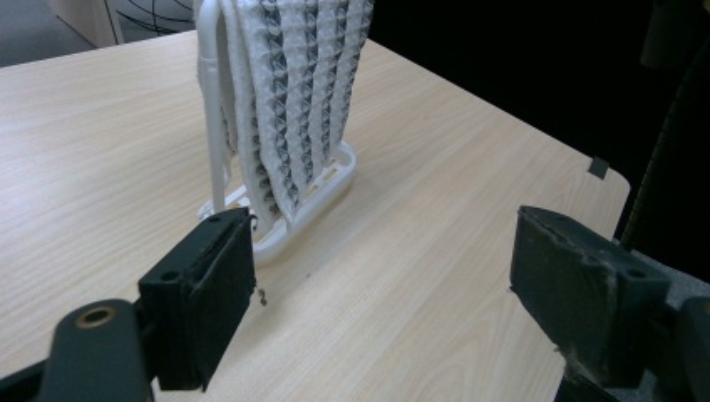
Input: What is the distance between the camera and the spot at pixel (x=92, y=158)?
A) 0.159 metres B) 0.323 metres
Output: B
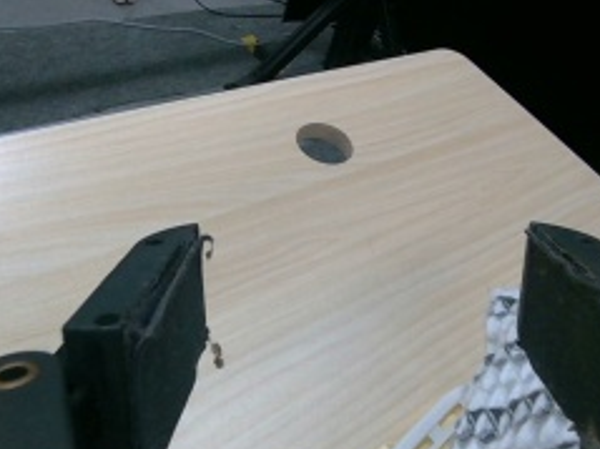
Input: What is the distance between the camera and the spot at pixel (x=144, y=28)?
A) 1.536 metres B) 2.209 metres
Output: A
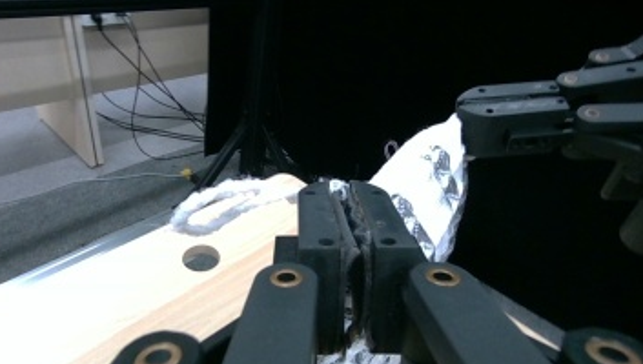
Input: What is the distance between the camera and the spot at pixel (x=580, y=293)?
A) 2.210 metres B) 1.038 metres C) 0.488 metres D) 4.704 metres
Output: B
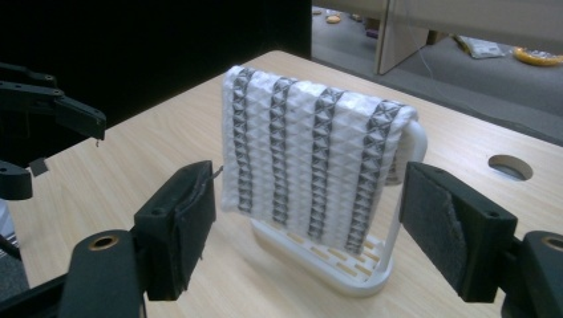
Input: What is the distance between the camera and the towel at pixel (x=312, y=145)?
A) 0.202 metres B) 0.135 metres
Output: A
